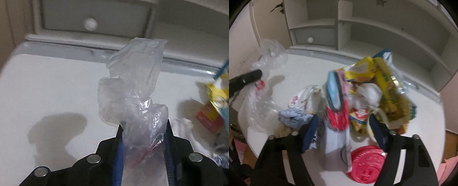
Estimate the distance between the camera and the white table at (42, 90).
25.7 cm.
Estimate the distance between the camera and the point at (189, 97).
28.4 cm.
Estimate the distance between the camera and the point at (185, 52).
37.0 cm.
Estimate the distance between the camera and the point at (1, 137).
19.9 cm.
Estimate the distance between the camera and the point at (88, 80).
28.2 cm.
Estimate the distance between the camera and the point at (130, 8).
30.6 cm.
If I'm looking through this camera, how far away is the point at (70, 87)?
26.9 cm.
